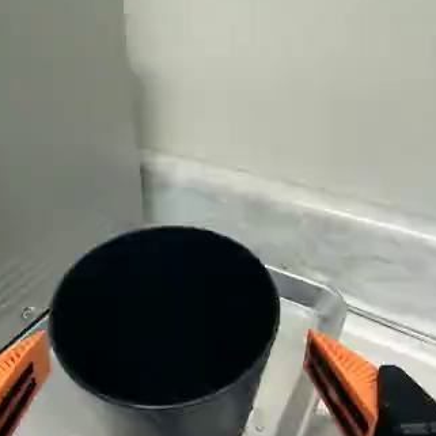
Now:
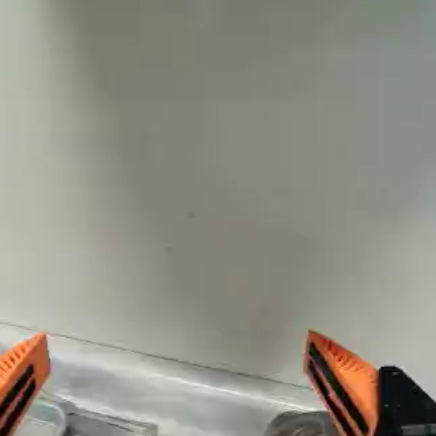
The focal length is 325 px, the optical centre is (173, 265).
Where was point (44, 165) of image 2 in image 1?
out of view
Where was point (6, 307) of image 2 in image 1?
[288, 146]
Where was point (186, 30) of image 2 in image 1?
out of view
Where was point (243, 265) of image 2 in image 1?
out of view
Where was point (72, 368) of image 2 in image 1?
[365, 239]
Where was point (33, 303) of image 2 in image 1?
[343, 136]
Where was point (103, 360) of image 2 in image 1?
[425, 231]
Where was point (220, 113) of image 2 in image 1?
out of view
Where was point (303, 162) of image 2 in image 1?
out of view
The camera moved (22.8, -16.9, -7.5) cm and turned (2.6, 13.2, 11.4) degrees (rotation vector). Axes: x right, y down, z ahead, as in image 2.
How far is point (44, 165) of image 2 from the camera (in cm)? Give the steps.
Match in image 1: out of view, so can't triangulate
Depth ≈ 26.5 cm
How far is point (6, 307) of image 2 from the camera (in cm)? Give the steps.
Match in image 1: (288, 146)
Lens distortion: small
With the camera's turn undone = (288, 146) rotated by (-2.6, -13.2, -11.4) degrees = (186, 155)
Shift in x = 186 - 6 = 180 px
Pixels from centre = 186 - 173 = 13 px
Depth = (focal length · move right - pixels from centre · move ahead) / shift = (325 · 22.8 - 13 · (-7.5)) / 180 = (7410 - (-97.5)) / 180 = 7507.5 / 180 = 41.7 cm
